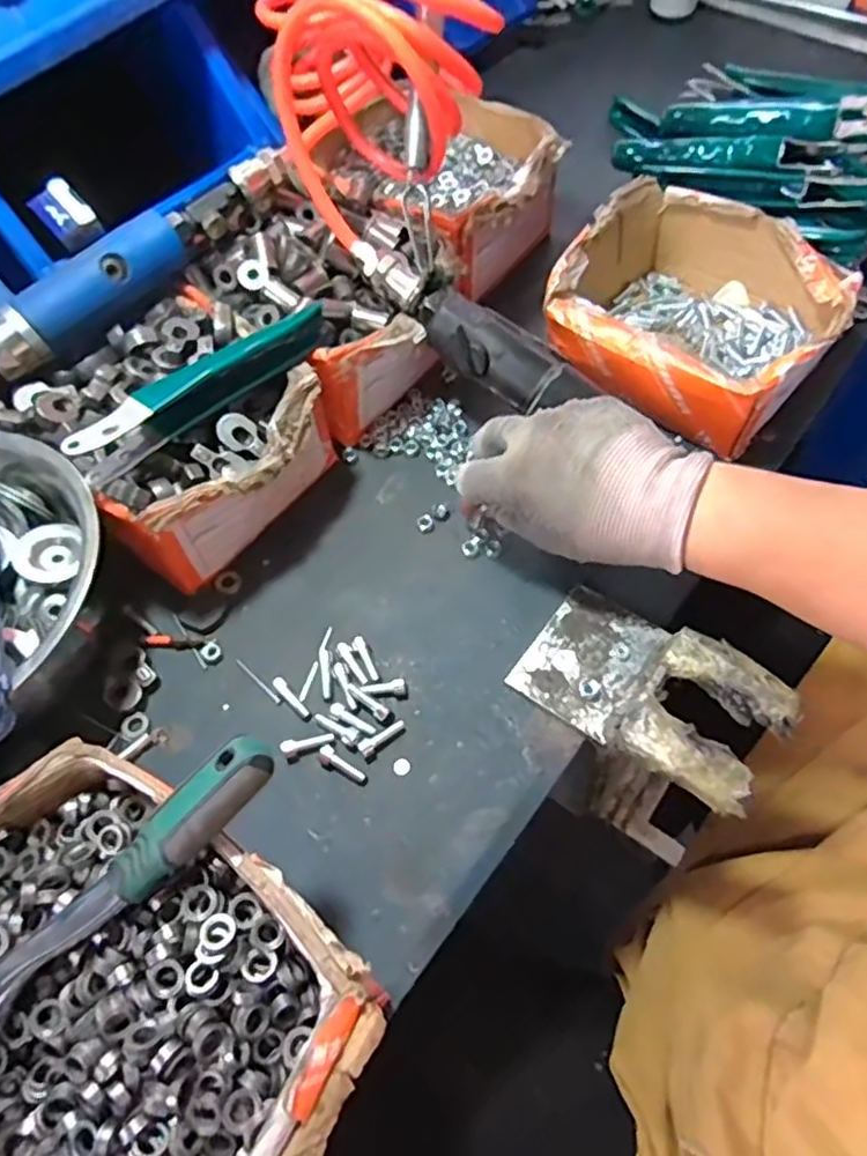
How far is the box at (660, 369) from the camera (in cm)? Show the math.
Opposite edges: (583, 227), (802, 382)
True size ≈ 17.9 cm
Size in pixels = √((802 − 583)² + (382 − 227)²) = 268 px
Focal length ≈ 700 px
Depth = focal length × true size ÷ size in pixels = 700 × 17.9 ÷ 268 = 46.8 cm
